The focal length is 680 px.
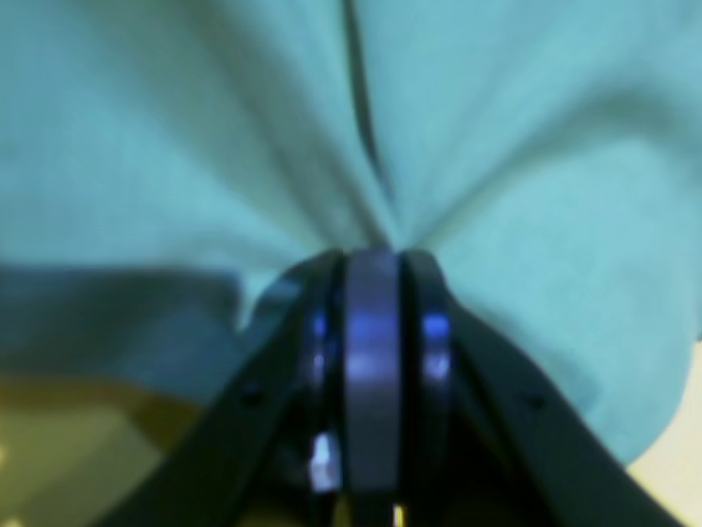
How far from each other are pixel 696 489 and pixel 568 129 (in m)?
0.122

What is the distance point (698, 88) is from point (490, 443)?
112mm

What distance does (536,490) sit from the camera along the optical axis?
0.065 meters

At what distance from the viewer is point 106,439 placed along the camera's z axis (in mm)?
119

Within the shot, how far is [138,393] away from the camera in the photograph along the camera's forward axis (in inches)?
4.69

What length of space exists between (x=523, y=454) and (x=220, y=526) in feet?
0.102

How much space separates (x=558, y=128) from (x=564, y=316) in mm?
39

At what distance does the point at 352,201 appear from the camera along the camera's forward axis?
12.6 centimetres

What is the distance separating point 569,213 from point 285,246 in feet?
0.201

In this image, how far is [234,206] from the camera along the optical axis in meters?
0.122

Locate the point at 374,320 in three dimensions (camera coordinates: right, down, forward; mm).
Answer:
(3, 8, 94)

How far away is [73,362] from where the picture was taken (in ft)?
0.377

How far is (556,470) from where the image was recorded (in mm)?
67

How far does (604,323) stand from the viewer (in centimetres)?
14.8

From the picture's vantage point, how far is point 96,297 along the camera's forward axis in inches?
4.53

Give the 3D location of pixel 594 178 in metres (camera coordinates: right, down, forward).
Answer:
(0.052, -0.018, 0.145)

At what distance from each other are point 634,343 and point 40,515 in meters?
0.128

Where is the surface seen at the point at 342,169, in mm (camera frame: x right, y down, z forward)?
(-1, -16, 124)
